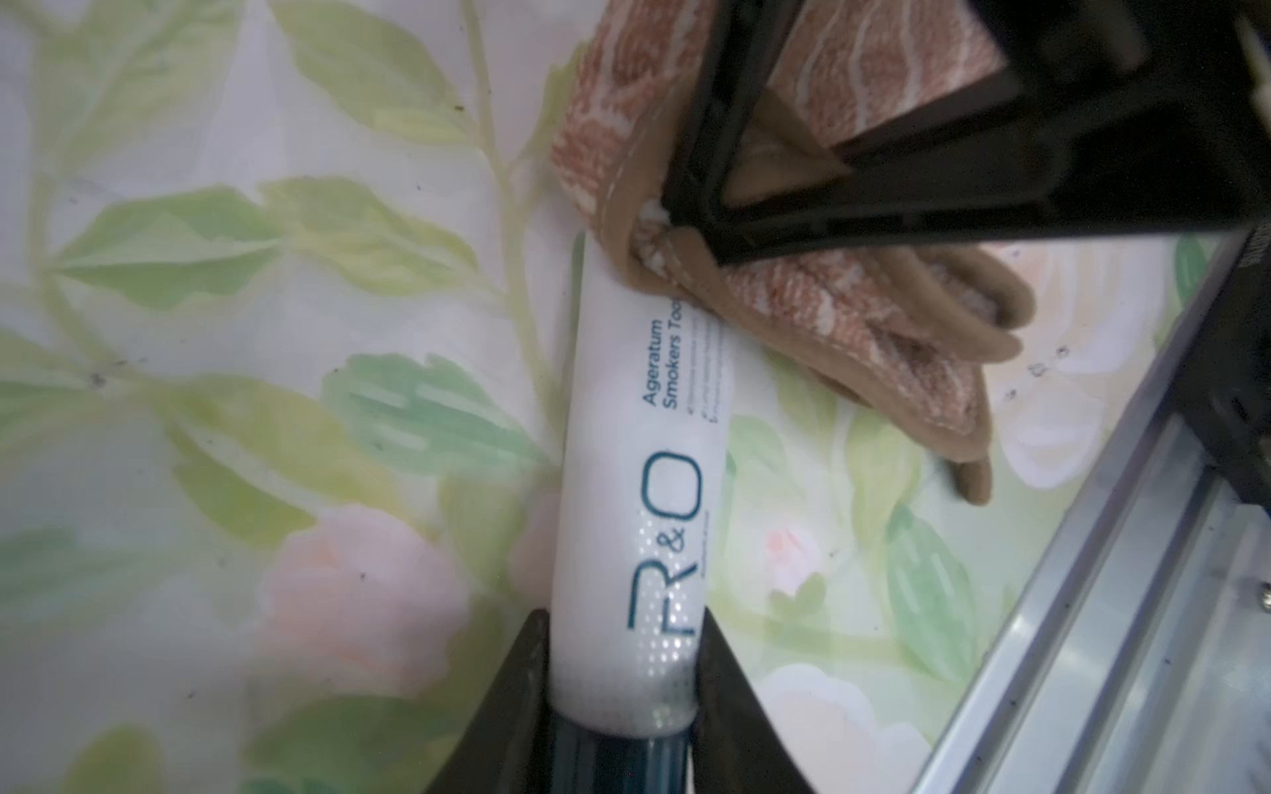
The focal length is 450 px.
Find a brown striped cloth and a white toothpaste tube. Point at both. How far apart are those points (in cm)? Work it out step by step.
Brown striped cloth: at (894, 321), depth ≈ 9.4 cm
White toothpaste tube: at (646, 439), depth ≈ 8.9 cm
Difference across the image ≈ 5.7 cm
Depth difference = 9.4 - 8.9 = 0.5 cm
Straight-line distance = √(difference across the image² + depth difference²) = √(5.7² + 0.5²) = 5.7 cm
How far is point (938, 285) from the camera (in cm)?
9.0
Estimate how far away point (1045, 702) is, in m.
0.128
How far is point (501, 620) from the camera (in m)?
0.090
